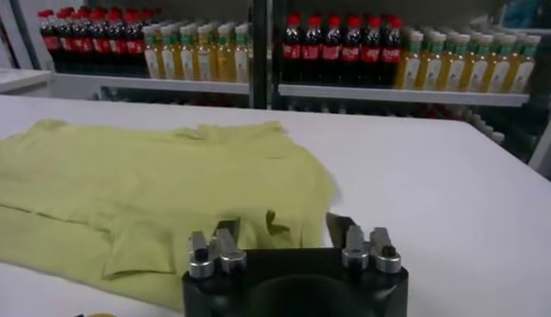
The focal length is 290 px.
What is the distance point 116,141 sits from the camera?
46.7 centimetres

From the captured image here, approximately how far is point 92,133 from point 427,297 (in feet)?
1.769

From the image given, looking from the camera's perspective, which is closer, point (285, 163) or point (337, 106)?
point (285, 163)

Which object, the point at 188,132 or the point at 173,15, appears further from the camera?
the point at 173,15

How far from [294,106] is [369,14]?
0.486 meters

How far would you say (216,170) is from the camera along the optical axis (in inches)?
15.35

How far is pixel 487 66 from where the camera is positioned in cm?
97.9

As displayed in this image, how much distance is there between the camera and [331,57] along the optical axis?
3.403ft

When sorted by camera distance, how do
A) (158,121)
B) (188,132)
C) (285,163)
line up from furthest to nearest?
(158,121) → (188,132) → (285,163)

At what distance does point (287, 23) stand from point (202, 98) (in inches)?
21.00

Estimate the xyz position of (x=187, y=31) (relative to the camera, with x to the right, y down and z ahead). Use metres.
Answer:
(-0.345, -0.492, 1.073)

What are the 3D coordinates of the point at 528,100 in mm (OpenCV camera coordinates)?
(873, -215, 991)

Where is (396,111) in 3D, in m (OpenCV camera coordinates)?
(0.521, -0.222, 1.260)

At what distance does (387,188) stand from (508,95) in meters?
0.948

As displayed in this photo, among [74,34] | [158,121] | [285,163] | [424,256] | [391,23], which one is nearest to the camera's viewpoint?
[424,256]

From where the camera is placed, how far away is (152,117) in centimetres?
56.6

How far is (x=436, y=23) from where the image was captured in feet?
3.968

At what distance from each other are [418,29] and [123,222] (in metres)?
1.194

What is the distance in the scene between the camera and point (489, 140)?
20.11 inches

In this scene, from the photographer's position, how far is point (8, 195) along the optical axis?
1.091ft

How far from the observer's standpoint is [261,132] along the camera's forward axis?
0.477 metres

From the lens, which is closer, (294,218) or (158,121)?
(294,218)

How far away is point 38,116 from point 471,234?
2.460 feet
